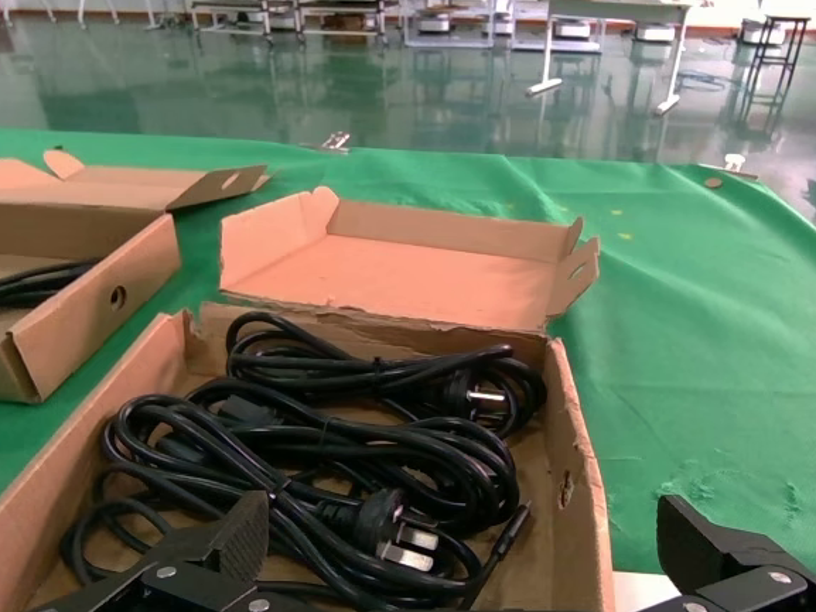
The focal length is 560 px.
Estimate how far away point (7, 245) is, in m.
0.496
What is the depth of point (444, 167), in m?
0.688
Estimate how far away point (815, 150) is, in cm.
276.8
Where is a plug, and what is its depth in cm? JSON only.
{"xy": [375, 526], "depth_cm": 23.3}
